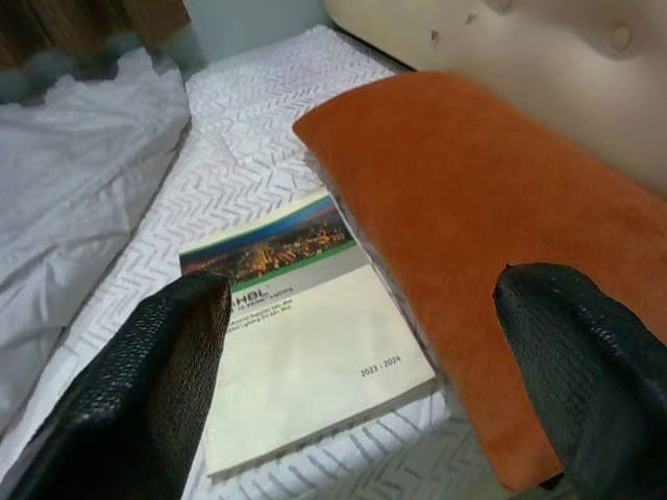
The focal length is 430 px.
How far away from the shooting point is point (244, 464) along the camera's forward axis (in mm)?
332

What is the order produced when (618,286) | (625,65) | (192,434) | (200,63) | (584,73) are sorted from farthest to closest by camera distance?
(200,63) → (584,73) → (625,65) → (618,286) → (192,434)

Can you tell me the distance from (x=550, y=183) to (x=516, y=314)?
0.287 m

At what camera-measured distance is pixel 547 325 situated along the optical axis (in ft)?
0.251

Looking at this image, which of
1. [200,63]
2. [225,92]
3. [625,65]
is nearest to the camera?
[625,65]

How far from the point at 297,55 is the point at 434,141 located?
0.628 meters

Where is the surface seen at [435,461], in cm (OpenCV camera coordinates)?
(8.6, 18.7, 37.0)

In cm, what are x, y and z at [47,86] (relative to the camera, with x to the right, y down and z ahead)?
(-63.7, -35.7, 92.8)

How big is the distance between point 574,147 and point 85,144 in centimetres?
76.9

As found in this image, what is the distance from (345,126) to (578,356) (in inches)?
18.28

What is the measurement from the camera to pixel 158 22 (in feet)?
2.795

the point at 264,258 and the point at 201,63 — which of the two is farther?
the point at 201,63

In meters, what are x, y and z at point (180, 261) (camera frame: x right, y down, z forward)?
(-0.186, 0.015, 0.506)

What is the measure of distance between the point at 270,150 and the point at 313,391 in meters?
0.421

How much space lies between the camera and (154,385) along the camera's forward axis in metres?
0.061

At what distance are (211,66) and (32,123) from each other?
0.383 m

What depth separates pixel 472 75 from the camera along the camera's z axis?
21.77 inches

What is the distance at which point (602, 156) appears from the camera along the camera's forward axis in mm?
401

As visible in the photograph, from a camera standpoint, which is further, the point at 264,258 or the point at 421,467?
the point at 264,258

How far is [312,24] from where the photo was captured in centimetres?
103.6

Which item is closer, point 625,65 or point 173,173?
point 625,65

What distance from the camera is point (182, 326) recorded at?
71mm

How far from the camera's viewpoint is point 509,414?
25.0 centimetres
